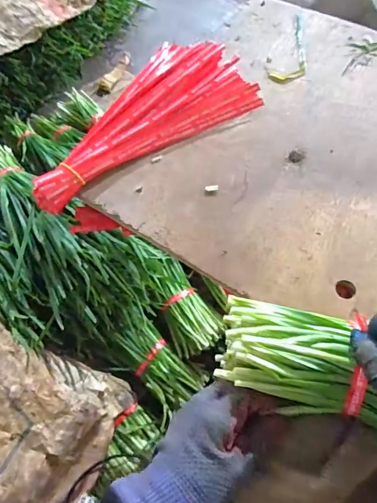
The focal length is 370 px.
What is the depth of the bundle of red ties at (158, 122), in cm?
49.9
